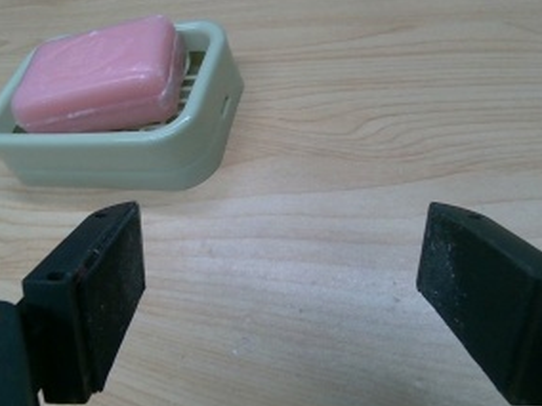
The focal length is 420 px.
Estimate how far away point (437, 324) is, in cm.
13.9
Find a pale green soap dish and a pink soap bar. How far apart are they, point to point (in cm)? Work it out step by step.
Pale green soap dish: pixel (159, 157), depth ≈ 17.8 cm
Pink soap bar: pixel (104, 77), depth ≈ 18.5 cm
Difference across the image ≈ 4.5 cm
Depth difference = 18.5 - 17.8 = 0.7 cm
Straight-line distance = √(difference across the image² + depth difference²) = √(4.5² + 0.7²) = 4.6 cm
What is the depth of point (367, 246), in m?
0.159
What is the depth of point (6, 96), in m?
0.219
